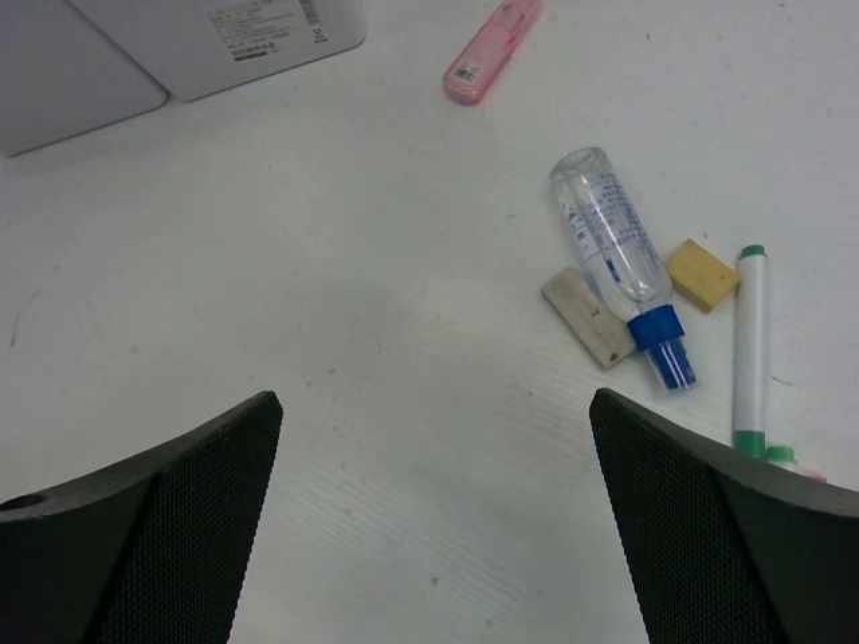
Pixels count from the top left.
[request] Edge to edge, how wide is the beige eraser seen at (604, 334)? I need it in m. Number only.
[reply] 0.020
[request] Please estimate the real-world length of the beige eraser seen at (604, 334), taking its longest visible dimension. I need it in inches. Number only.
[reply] 2.1
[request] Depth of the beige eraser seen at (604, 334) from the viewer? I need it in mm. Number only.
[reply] 262
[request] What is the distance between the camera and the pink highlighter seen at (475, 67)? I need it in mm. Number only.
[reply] 313
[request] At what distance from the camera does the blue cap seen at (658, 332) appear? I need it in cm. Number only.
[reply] 24.5
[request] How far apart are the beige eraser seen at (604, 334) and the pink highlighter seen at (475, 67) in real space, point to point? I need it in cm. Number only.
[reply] 17.7
